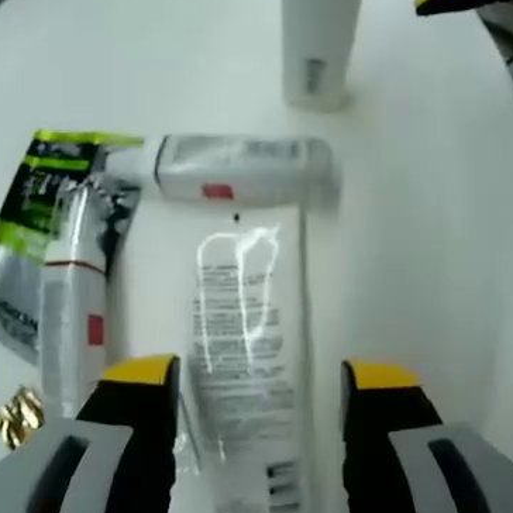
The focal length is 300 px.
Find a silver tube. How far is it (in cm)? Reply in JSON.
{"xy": [244, 165], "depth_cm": 13.5}
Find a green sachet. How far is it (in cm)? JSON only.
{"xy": [26, 221], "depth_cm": 15.9}
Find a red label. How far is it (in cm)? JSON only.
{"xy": [96, 330], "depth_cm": 12.3}
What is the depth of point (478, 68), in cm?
20.1
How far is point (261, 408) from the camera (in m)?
0.102
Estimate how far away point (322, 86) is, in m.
0.158
